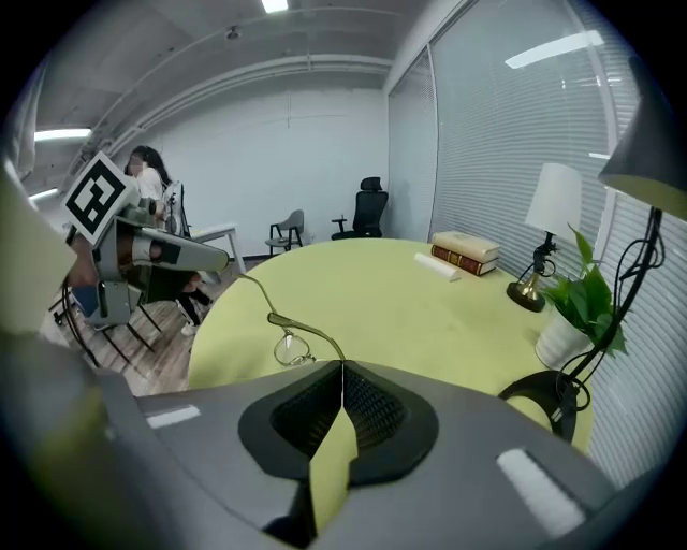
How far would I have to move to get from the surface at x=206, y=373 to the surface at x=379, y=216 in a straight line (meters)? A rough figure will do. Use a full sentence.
Measured in 3D, the distance from the surface at x=206, y=373 to the surface at x=379, y=216 is 2.12 m.

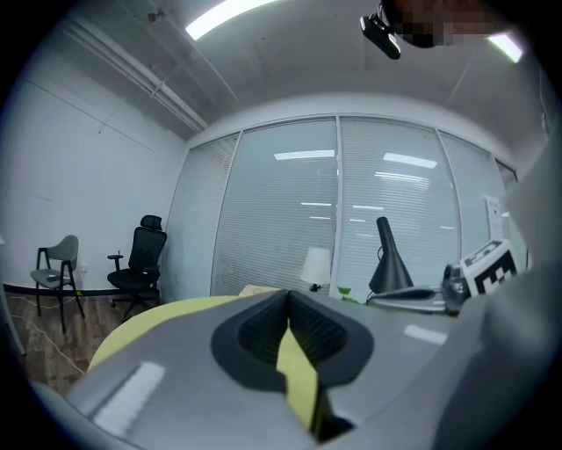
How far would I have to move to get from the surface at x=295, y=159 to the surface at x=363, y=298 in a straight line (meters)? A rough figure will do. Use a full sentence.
Measured in 3D, the distance from the surface at x=295, y=159 to the surface at x=363, y=298 is 1.24 m.

